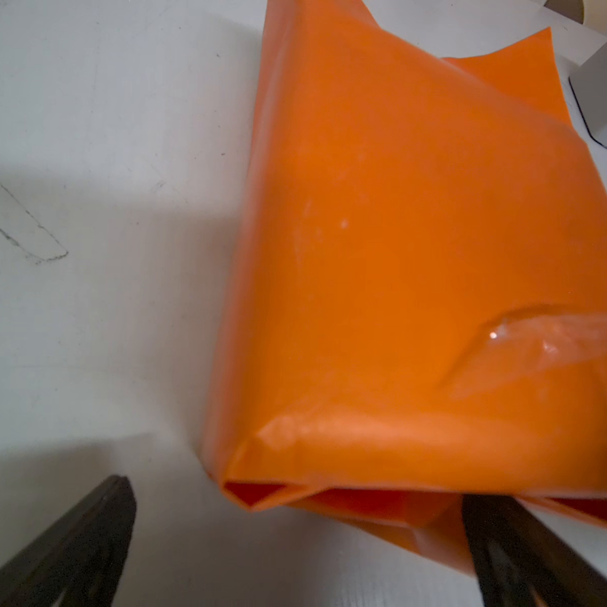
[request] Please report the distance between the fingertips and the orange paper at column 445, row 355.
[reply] 0.05 m
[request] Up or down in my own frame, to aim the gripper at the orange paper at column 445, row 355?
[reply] up
